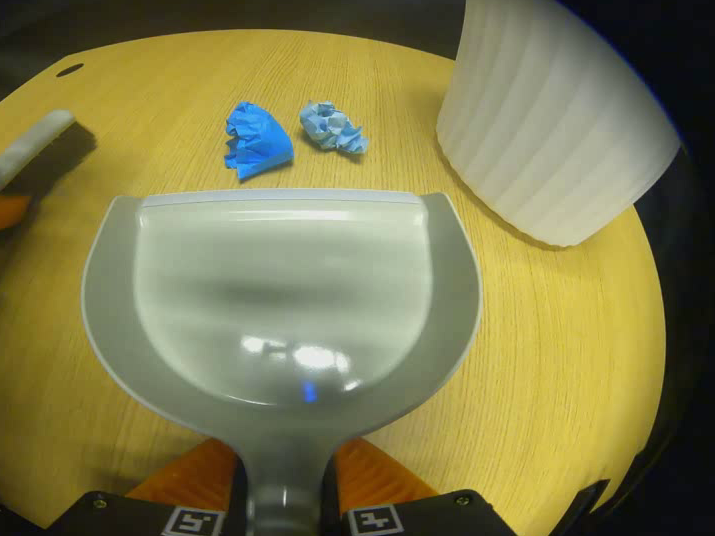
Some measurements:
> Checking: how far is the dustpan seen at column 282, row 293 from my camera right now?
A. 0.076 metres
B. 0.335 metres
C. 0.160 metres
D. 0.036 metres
C.
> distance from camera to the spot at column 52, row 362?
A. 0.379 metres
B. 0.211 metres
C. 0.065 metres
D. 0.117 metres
D.
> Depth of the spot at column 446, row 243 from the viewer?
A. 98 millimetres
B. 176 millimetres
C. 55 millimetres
B.
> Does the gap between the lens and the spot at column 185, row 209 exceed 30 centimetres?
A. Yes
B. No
B.
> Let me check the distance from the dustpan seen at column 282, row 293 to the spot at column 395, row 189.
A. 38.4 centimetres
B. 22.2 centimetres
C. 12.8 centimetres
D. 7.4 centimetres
C.
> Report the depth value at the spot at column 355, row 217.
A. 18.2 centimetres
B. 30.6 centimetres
A.
